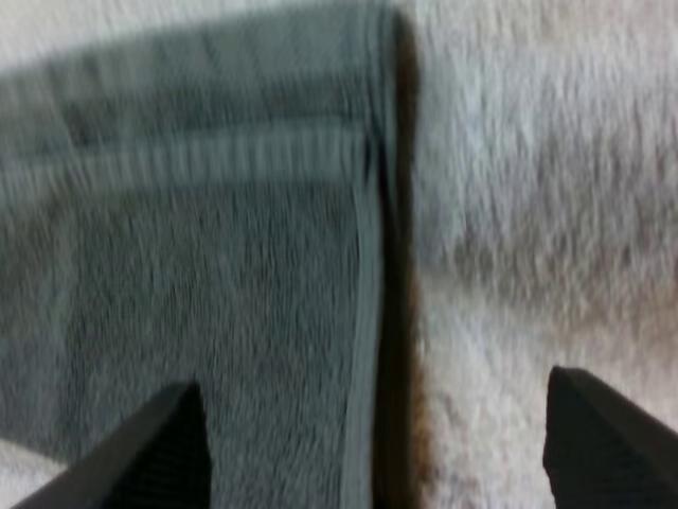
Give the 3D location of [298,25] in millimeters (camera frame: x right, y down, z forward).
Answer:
(-14, -70, 191)

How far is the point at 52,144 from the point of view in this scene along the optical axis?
27.2 cm

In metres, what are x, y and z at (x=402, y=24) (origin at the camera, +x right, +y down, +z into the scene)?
(0.015, -0.063, 0.170)

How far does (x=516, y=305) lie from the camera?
0.163 m

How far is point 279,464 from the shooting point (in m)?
0.220

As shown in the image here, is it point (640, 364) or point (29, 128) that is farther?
point (29, 128)

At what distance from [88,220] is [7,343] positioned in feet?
0.312

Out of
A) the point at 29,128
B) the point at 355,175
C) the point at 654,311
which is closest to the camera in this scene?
the point at 654,311

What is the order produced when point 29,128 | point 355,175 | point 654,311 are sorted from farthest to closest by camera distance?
point 29,128 → point 355,175 → point 654,311

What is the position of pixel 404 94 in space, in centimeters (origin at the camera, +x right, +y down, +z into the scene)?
(1.5, -4.5, 17.3)

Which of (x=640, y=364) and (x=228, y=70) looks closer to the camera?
(x=640, y=364)

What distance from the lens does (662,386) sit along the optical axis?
14.6cm

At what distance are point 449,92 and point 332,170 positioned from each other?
0.141ft

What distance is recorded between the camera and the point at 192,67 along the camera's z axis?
0.718 ft

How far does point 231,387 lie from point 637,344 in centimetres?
13.6

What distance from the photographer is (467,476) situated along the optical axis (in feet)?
0.583

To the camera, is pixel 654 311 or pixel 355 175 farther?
pixel 355 175

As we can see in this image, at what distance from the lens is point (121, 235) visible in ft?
0.833

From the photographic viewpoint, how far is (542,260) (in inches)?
6.17

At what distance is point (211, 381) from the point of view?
235mm

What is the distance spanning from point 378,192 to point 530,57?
5.3 centimetres

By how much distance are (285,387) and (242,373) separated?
0.065 ft

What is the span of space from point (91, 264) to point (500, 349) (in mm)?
178
